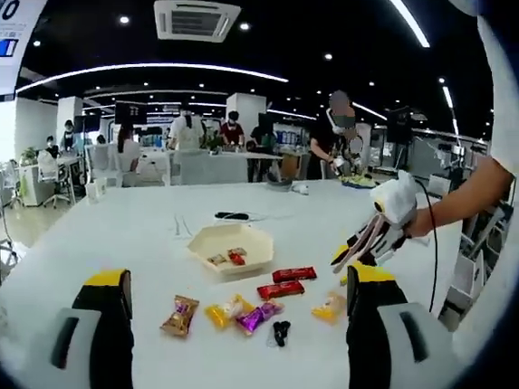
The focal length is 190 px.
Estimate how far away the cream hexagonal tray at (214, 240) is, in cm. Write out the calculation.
True span ≈ 20.4 cm
Edge pixels: (188, 249), (273, 249)
Span in pixels = 273 - 188 = 85 px
Distance from the camera = focal length × true span / span in pixels = 190 × 20.4 / 85 = 45.6 cm
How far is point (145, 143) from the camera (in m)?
5.918
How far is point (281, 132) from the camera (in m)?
5.950
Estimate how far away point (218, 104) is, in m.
6.393
